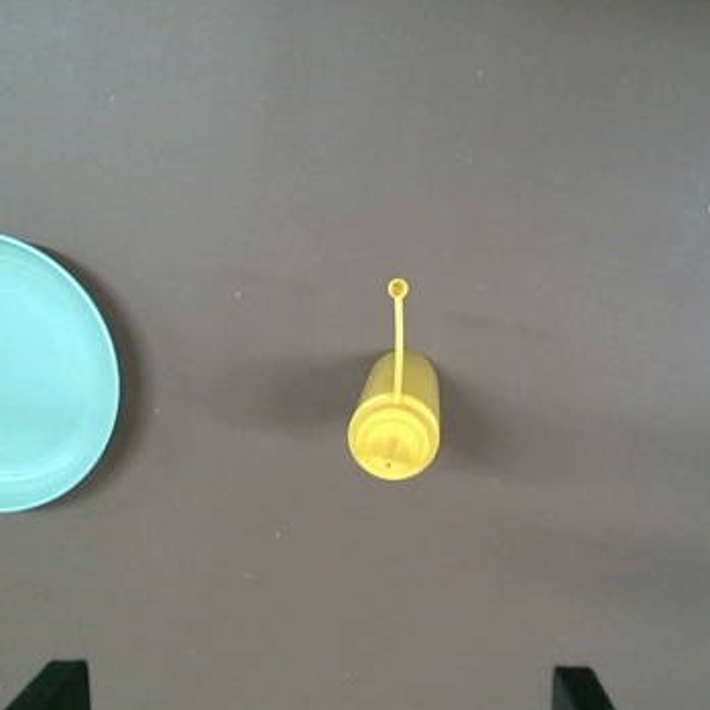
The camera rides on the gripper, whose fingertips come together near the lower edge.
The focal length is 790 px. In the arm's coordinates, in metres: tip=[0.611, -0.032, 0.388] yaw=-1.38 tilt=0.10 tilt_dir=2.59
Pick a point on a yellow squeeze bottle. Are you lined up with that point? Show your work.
Yellow squeeze bottle: at (395, 432)
Going straight down, the gripper lands at: (384, 426)
Offset right in the picture ≈ 0.006 m
Offset up in the picture ≈ -0.002 m
Picture right, in the arm's axes = (cos(yaw), sin(yaw)) = (cos(-1.38), sin(-1.38)) = (0.190, -0.982)
Picture up, in the arm's axes = (-sin(yaw), cos(yaw)) = (0.982, 0.190)
Move = offset right · picture right + offset up · picture up = 0.006 · (0.190, -0.982) + (-0.002) · (0.982, 0.190) = (-0.001, -0.006) m
New position = tip + move = (0.611, -0.032) + (-0.001, -0.006) = (0.610, -0.038) m
Distance to move = √((-0.001)² + (-0.006)²) = 0.006 m
Lined up (within 0.02 m)? 0.006 < 0.02, so yes
